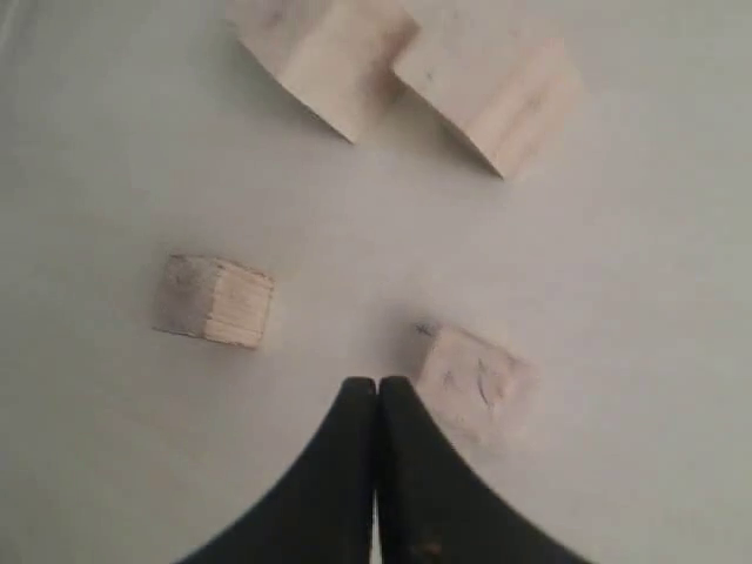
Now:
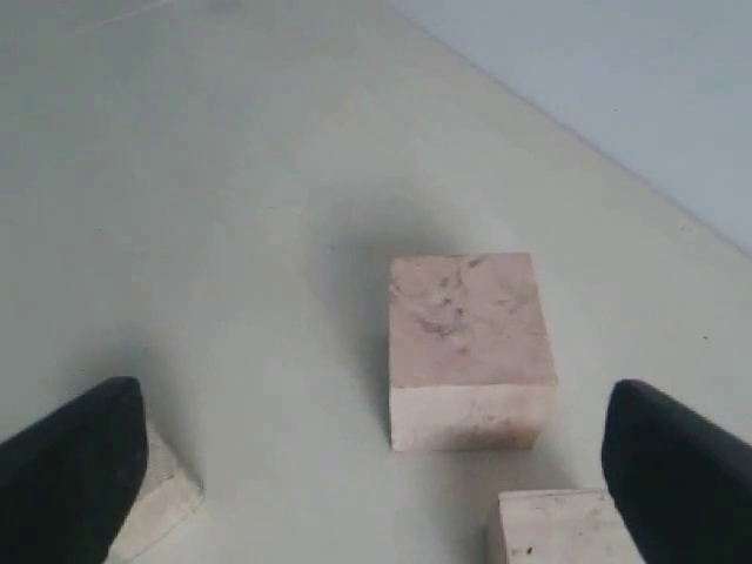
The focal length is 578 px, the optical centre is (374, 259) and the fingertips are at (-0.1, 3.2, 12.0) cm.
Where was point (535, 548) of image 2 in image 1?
[433, 74]
